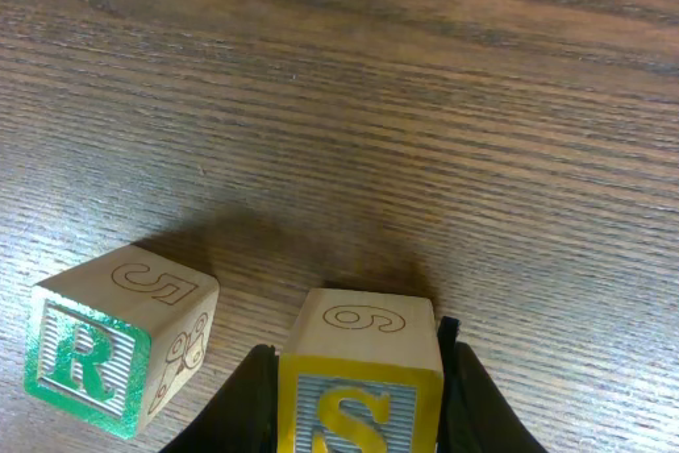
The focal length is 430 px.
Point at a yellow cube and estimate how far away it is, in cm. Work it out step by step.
Location: (359, 360)
Edges: (279, 371), (442, 371)
Apparent size = 442 - 279 = 163 px
Real size ≈ 2.9 cm
Distance from the camera = focal length * real size / apparent size = 430 * 2.9 / 163 = 7.7 cm
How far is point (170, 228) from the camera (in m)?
0.115
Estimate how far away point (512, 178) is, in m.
0.094
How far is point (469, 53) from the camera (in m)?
0.090
